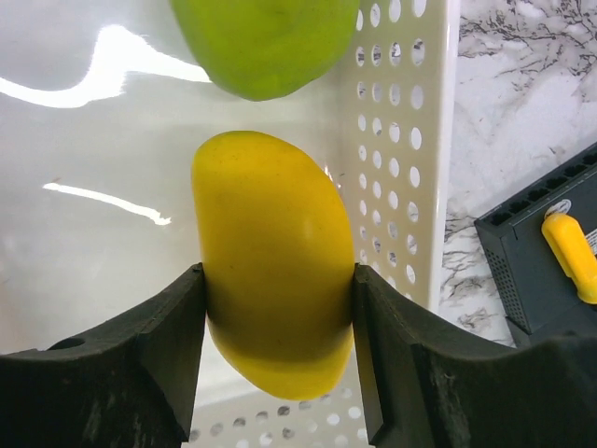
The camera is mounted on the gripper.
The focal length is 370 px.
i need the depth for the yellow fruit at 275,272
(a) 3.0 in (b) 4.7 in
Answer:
b
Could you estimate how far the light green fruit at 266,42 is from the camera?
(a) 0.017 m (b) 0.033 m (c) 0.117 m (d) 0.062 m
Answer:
c
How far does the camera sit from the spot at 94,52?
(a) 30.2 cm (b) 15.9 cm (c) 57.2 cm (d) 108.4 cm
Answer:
b
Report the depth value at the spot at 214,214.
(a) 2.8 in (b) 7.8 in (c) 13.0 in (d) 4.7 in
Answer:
d
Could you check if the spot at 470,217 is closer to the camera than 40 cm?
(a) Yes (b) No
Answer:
a
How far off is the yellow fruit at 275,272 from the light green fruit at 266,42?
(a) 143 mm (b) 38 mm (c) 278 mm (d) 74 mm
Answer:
d
